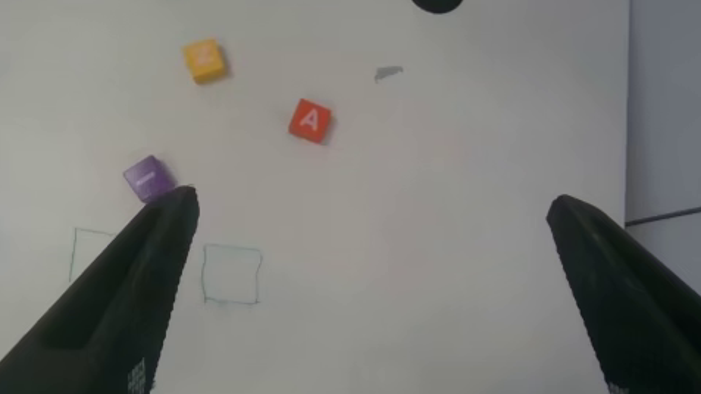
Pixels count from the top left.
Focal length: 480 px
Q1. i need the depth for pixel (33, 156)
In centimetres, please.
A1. 40.5

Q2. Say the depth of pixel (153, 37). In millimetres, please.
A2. 436

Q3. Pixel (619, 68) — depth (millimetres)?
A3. 491

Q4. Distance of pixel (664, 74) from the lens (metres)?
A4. 0.453

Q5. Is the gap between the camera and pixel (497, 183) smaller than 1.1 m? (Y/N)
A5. Y

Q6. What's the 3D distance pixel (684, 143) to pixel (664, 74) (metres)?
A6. 0.071

